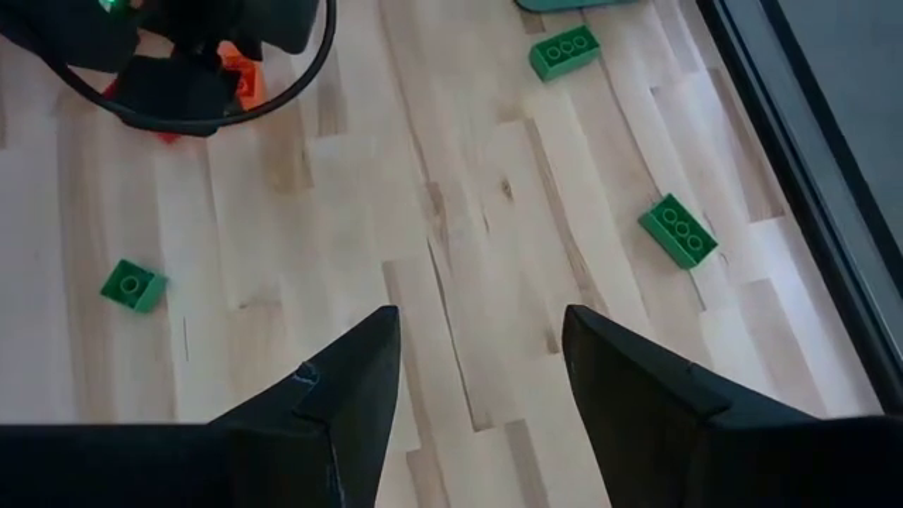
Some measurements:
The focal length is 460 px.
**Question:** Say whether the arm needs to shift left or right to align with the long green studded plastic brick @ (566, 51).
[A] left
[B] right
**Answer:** [B]

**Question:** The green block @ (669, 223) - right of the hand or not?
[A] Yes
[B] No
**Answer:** [A]

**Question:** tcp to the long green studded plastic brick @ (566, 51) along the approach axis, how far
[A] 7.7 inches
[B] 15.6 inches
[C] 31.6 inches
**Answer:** [B]

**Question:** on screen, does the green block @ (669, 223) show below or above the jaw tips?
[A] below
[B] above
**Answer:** [B]

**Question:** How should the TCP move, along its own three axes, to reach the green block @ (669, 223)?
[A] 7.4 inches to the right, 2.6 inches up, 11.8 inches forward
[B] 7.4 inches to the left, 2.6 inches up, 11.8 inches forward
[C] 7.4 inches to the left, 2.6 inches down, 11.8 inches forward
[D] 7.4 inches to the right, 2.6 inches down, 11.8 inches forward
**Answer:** [D]

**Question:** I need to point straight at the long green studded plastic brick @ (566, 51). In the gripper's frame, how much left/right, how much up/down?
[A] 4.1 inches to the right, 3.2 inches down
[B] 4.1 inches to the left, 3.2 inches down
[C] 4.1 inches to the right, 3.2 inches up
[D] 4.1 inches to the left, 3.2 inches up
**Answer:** [C]

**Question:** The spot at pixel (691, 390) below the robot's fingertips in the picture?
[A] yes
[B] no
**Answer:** [A]

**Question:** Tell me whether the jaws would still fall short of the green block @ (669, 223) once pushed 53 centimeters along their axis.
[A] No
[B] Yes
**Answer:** [A]

